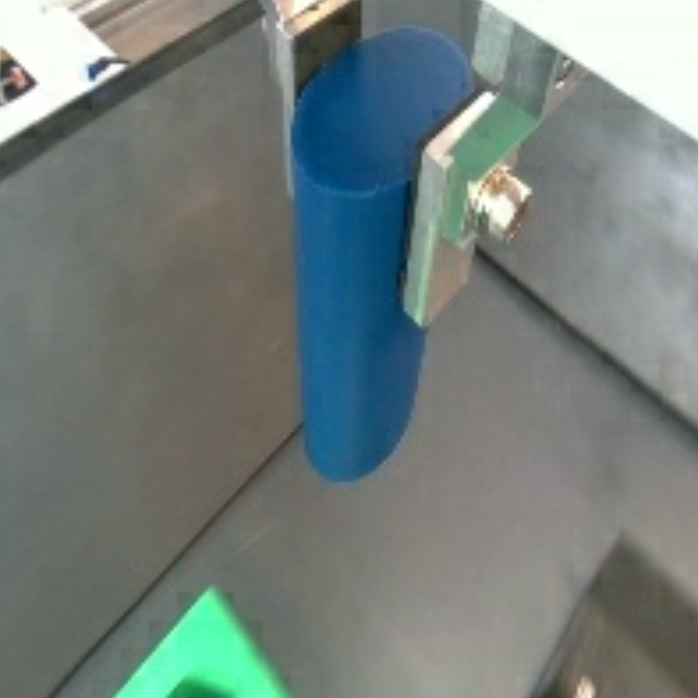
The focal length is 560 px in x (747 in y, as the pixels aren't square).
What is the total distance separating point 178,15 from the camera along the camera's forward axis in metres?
0.80

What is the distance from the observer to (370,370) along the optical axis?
15.3 centimetres

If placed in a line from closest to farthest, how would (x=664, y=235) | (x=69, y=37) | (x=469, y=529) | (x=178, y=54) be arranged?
1. (x=178, y=54)
2. (x=469, y=529)
3. (x=664, y=235)
4. (x=69, y=37)

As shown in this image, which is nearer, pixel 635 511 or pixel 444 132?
pixel 444 132

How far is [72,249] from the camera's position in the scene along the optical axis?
0.33 meters

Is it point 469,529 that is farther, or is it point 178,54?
point 469,529

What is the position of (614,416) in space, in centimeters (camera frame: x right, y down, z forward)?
(21.1, 4.0, 44.4)

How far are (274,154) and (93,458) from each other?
7.85 inches

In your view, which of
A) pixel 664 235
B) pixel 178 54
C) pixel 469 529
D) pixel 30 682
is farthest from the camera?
pixel 664 235

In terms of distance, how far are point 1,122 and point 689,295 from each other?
21.81 inches

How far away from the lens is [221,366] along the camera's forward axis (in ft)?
1.26

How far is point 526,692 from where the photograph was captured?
34.8 cm

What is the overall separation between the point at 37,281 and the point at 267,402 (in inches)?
6.36

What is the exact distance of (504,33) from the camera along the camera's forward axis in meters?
0.10

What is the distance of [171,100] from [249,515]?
220 mm

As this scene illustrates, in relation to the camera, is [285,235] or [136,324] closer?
[136,324]

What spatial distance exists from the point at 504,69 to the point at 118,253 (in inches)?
11.76

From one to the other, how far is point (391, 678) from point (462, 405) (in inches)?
6.55

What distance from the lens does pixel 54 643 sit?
1.090 ft

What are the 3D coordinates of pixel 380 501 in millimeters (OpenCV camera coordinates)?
(23, 83, 404)

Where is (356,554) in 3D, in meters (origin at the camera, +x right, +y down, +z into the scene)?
(0.005, 0.107, 0.385)

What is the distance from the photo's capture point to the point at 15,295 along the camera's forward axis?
31.4 centimetres

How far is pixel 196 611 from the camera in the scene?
31.5 cm
